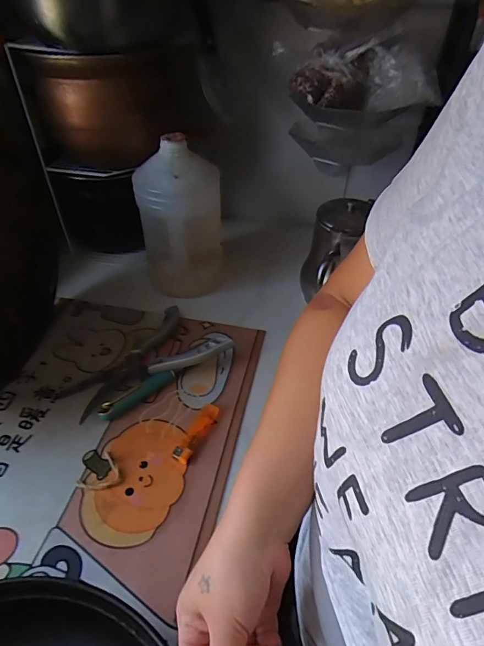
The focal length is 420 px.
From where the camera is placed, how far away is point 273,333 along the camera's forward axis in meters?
0.672

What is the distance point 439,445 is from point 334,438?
5.5cm

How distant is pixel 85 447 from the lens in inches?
20.22

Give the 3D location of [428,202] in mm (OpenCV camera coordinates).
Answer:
(97, -63, 219)

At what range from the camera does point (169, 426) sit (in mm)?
537

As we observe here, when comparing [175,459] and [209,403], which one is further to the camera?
[209,403]

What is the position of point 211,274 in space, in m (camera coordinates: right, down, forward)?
(-0.054, -0.085, 0.736)

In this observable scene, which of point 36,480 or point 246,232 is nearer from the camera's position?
point 36,480

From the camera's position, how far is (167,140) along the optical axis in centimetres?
61.2

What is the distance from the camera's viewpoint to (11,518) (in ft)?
1.475

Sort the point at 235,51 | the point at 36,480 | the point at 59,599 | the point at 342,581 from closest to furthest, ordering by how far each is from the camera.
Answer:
1. the point at 342,581
2. the point at 59,599
3. the point at 36,480
4. the point at 235,51

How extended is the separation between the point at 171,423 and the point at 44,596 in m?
0.229

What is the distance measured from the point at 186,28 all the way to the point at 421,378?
626 millimetres

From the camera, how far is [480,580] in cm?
13.9

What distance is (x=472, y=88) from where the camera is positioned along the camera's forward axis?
0.685 ft

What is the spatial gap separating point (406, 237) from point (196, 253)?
0.522 metres

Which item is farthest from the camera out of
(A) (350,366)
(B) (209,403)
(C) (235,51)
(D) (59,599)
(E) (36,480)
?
(C) (235,51)

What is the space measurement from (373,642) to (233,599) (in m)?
0.092

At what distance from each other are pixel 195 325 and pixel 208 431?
20.6cm

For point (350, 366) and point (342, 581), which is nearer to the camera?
point (350, 366)

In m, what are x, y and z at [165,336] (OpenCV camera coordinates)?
(-0.120, 0.021, 0.659)

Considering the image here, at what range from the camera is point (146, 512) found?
0.456 m

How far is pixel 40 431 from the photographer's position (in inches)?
20.83
